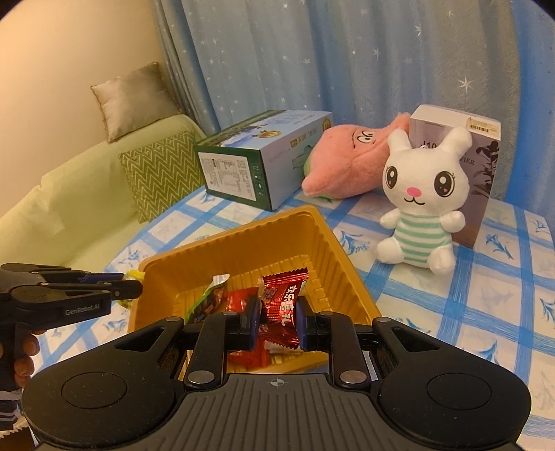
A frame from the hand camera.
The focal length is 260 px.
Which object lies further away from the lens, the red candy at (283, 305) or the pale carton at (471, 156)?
The pale carton

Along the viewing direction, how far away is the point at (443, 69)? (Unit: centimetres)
33.7 centimetres

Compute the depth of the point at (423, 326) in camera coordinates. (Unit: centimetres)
26.1 centimetres

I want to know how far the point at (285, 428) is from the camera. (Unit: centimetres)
4.1 centimetres

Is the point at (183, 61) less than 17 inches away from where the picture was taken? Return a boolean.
False

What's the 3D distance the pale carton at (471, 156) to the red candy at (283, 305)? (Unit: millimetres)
316 millimetres

